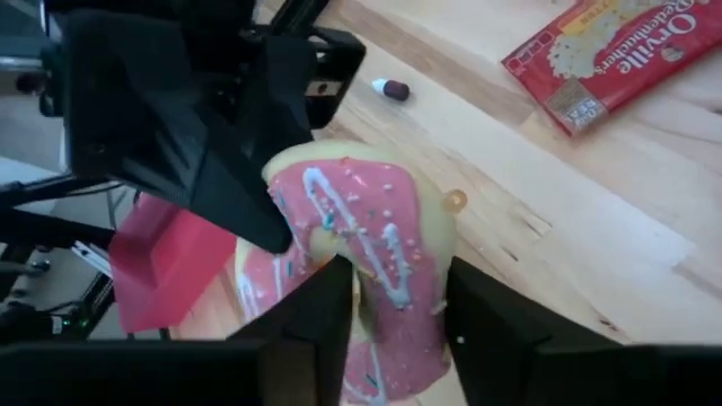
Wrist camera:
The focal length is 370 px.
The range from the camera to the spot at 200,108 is 0.114 m.
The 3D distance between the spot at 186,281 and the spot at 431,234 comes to 0.478 m.
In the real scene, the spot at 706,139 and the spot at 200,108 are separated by 0.308 m, point to point.
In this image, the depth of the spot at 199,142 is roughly 0.109 m.
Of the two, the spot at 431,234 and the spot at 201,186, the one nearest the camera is the spot at 431,234.
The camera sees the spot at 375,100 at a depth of 0.431 m.
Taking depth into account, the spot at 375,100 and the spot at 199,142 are 0.344 m apart.
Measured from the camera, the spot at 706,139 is 0.243 m away.
